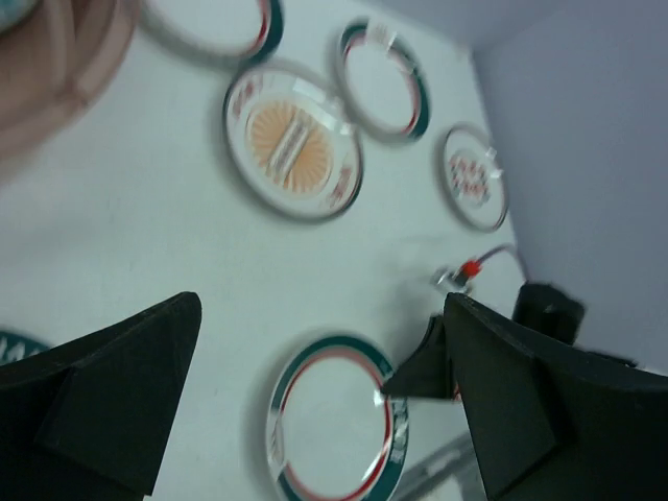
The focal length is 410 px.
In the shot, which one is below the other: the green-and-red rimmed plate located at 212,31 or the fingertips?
the fingertips

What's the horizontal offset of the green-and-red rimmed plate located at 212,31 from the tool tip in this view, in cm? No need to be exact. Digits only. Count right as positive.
-13

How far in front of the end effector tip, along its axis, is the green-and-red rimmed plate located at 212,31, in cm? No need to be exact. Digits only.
39

